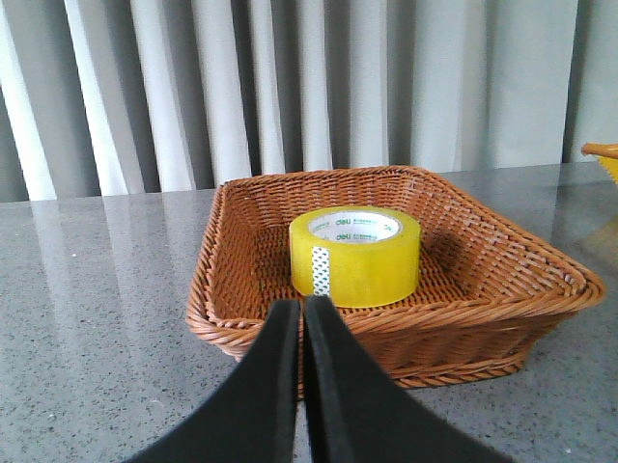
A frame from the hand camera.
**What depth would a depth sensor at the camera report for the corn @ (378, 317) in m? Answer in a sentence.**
I'd need a view that shows the corn, and this one doesn't.

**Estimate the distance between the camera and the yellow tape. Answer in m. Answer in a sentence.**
The yellow tape sits 0.35 metres from the camera.

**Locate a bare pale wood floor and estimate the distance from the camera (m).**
I don't see any bare pale wood floor in this image.

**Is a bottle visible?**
No.

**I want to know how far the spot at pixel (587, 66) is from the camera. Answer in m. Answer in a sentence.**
The distance between the lens and the spot at pixel (587, 66) is 0.72 metres.

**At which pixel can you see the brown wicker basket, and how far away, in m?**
(241, 329), 0.24 metres

